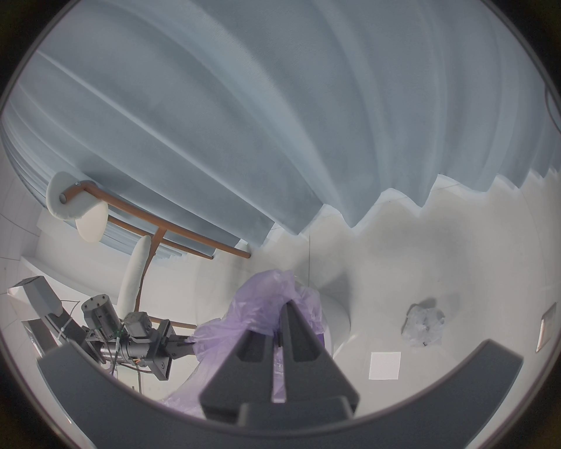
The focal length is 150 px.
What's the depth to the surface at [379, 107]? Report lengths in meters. 0.190 meters
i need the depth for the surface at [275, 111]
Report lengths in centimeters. 17.4 centimeters
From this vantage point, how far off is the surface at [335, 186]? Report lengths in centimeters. 27.9 centimeters
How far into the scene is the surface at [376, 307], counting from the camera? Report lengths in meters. 0.320 meters
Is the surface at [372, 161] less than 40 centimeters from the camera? Yep
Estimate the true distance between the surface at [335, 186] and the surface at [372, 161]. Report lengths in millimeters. 122 millimeters
